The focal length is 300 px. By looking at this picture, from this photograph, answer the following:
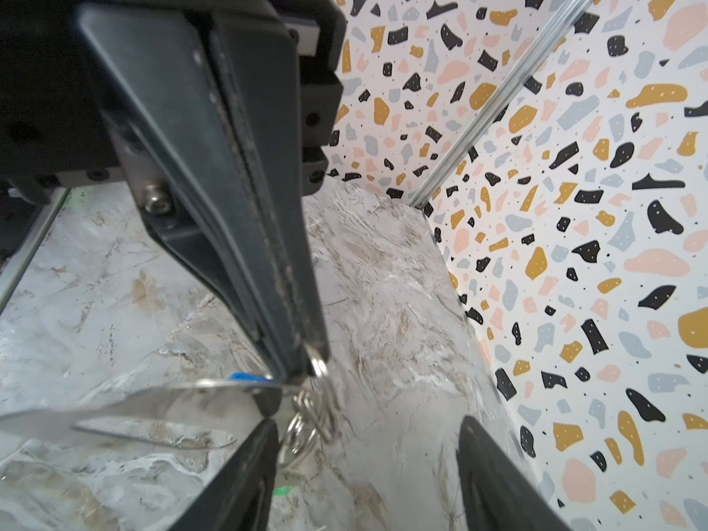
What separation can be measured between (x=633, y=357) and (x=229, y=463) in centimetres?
60.3

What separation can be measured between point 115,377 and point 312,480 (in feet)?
0.763

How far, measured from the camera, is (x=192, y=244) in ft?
0.319

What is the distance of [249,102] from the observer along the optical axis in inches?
2.77

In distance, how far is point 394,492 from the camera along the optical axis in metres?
0.382

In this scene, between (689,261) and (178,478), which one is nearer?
(178,478)

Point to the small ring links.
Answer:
[313,414]

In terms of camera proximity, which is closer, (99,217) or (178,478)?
(178,478)

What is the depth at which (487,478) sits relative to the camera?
0.070m

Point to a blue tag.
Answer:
(245, 376)

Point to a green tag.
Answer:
[281, 491]

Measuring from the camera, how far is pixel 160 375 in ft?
1.096

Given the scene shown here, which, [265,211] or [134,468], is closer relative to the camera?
[265,211]

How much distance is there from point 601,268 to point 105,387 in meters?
0.710

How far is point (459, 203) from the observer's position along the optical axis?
793 mm

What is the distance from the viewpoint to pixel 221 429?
0.322 metres

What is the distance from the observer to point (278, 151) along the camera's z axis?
71 mm

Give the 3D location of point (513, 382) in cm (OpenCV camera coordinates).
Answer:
(32.9, 22.4, 59.8)

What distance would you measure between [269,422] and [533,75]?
0.853 metres

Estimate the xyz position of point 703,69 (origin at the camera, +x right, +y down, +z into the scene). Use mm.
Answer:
(533, -279, 425)
